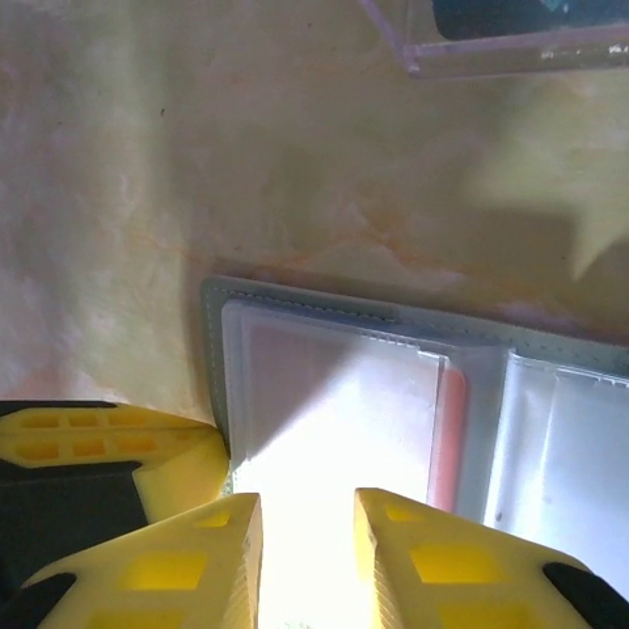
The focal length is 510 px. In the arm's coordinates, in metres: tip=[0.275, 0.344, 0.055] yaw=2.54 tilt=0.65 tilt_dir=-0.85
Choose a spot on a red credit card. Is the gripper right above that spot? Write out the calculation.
Red credit card: at (448, 435)
Where the gripper would land: (396, 434)
Error right in the picture ≈ 0.013 m
Error up in the picture ≈ 0.004 m
Picture right, in the arm's axes = (cos(yaw), sin(yaw)) = (cos(2.54), sin(2.54)) = (-0.824, 0.566)
Picture up, in the arm's axes = (-sin(yaw), cos(yaw)) = (-0.566, -0.824)
Move = error right * picture right + error up * picture up = 0.013 * (-0.824, 0.566) + 0.004 * (-0.566, -0.824) = (-0.013, 0.004) m
New position = tip + move = (0.275, 0.344) + (-0.013, 0.004) = (0.262, 0.348) m
Distance to move = sqrt((-0.013)^2 + 0.004^2) = 0.014 m
Lined up (within 0.02 m)? 0.014 < 0.02, so yes
